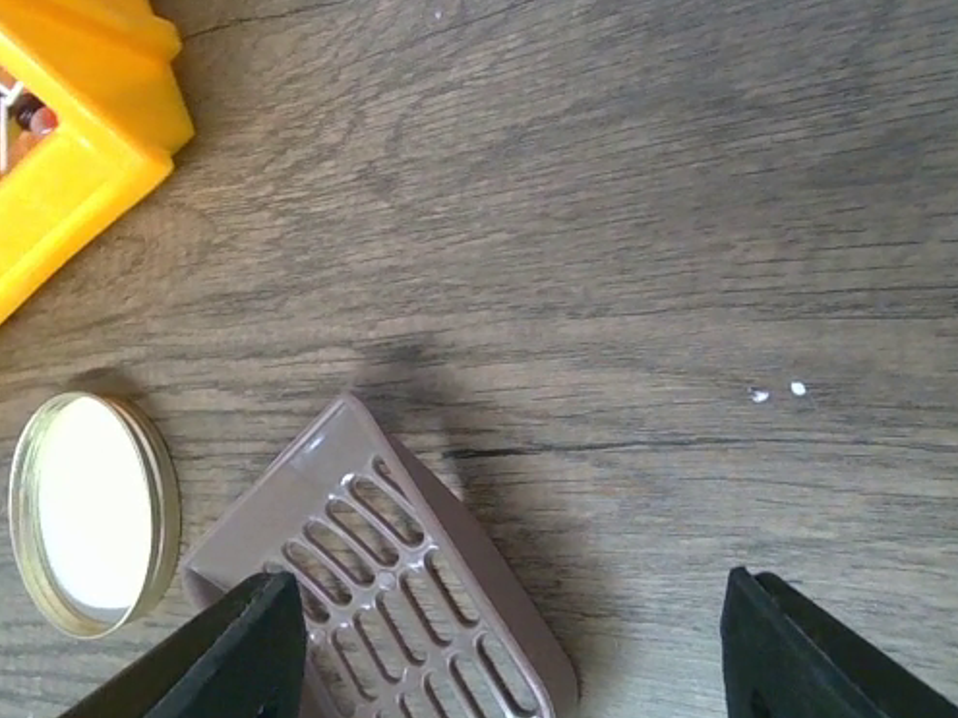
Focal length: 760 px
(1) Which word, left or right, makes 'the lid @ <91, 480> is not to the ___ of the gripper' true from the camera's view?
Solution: right
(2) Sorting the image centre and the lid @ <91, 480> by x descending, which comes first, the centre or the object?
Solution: the centre
